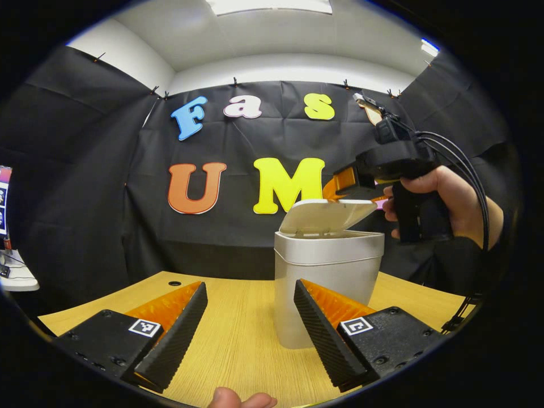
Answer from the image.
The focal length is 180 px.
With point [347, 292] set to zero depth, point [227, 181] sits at 23.4 inches.
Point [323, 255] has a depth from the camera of 9.5 inches.
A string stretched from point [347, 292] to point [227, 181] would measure 29.1 inches.
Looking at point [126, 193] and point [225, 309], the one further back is point [126, 193].
